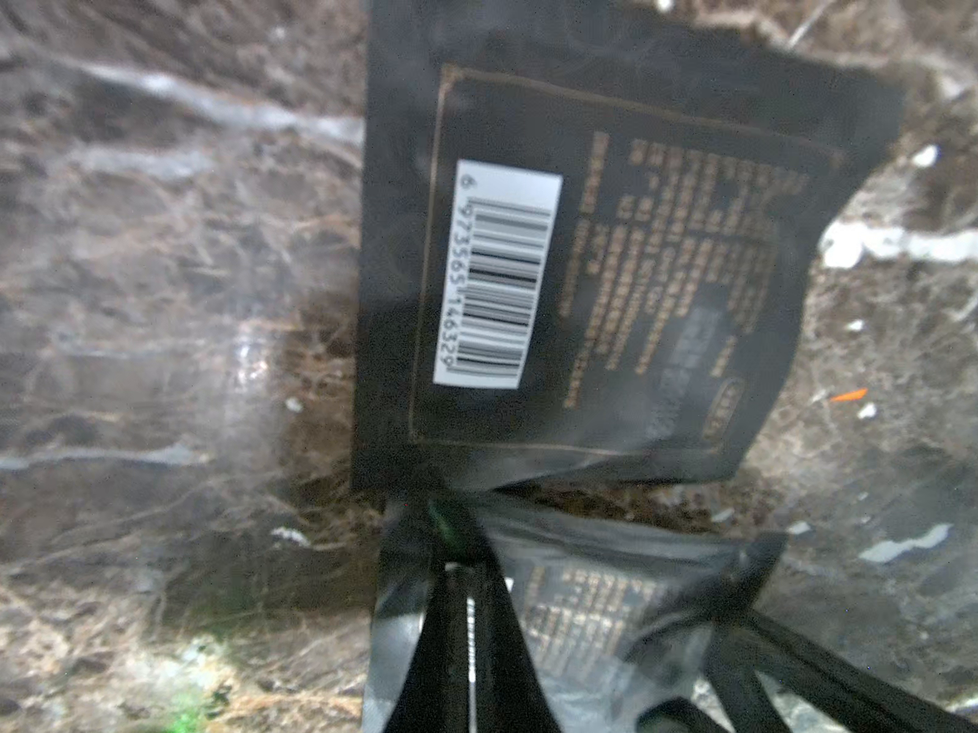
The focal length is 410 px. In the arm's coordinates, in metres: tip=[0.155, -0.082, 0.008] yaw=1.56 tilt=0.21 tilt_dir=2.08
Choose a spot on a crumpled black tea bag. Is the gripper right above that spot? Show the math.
Crumpled black tea bag: at (629, 603)
Where the gripper would land: (474, 583)
Error right in the image ≈ 0.039 m
Error up in the image ≈ -0.012 m
Image right, in the arm's axes = (cos(yaw), sin(yaw)) = (cos(1.56), sin(1.56)) = (0.011, 1.000)
Image up, in the arm's axes = (-sin(yaw), cos(yaw)) = (-1.000, 0.011)
Move = error right × image right + error up × image up = 0.039 × (0.011, 1.000) + (-0.012) × (-1.000, 0.011) = (0.012, 0.039) m
New position = tip + move = (0.155, -0.082) + (0.012, 0.039) = (0.167, -0.043) m
Length of the move = √(0.012² + 0.039²) = 0.041 m
Lined up (within 0.02 m)? 0.041 ≥ 0.02, so no
